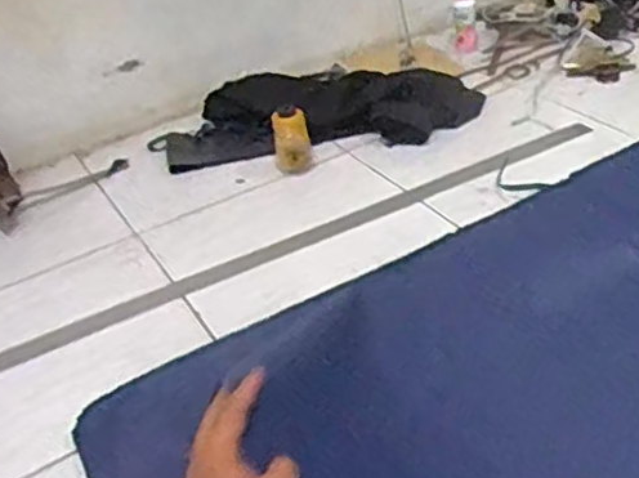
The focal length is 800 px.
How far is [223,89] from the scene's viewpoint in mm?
1656

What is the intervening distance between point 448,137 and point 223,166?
411 millimetres

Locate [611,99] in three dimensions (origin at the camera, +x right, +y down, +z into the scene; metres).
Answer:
(0.548, -0.261, 1.460)

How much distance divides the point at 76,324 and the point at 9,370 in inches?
3.90

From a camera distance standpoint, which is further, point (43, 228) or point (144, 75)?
point (144, 75)

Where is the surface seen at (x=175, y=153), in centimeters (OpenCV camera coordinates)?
(-26.5, -15.8, 150.0)

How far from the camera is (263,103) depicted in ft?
5.259

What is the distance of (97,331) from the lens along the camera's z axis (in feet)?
3.611

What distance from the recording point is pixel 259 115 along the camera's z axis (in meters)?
1.565

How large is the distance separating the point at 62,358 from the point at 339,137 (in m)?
0.643

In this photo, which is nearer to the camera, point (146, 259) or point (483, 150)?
point (146, 259)

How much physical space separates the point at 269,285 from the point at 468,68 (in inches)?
29.30

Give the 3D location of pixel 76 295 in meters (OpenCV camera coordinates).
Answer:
(-0.343, 0.079, 1.175)

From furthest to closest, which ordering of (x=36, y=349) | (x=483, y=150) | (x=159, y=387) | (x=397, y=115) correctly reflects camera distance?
1. (x=397, y=115)
2. (x=483, y=150)
3. (x=36, y=349)
4. (x=159, y=387)

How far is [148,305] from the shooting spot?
112.6cm

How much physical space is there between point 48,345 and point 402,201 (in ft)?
1.821

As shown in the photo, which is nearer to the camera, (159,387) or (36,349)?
(159,387)

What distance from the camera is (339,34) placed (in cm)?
177.8

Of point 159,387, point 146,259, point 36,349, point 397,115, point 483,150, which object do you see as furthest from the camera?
point 397,115

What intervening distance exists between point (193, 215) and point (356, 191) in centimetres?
27.3

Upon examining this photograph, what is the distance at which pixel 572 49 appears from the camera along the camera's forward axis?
1.633 m

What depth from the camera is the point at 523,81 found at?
1.570 m

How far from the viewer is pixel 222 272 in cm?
116.9
